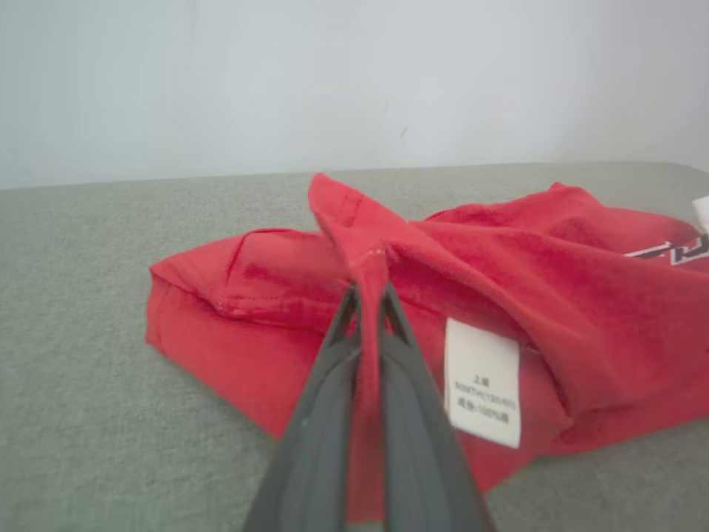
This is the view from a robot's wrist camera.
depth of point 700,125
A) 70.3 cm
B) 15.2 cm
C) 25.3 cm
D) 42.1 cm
A
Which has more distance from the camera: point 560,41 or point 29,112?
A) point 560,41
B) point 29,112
A
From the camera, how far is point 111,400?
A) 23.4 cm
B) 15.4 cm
B
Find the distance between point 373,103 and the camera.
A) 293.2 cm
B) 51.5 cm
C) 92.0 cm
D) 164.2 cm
B
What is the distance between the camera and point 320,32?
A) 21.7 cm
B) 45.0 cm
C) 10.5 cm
B
